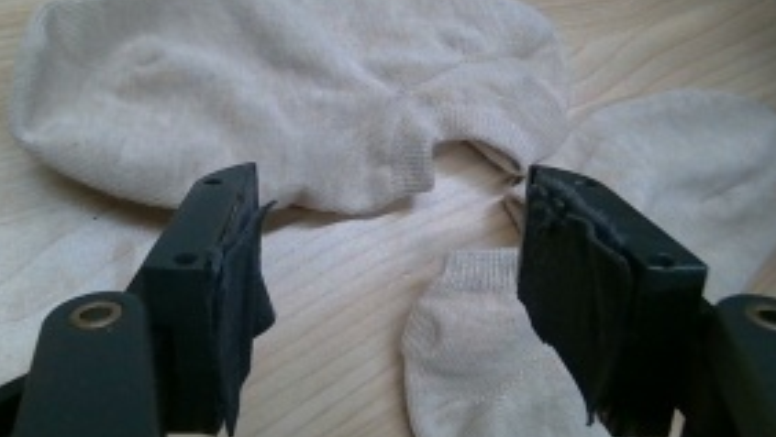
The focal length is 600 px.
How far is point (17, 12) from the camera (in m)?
0.18
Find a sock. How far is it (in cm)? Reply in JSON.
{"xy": [194, 72], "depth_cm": 18.8}
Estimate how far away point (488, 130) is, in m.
0.19
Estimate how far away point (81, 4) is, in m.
0.18
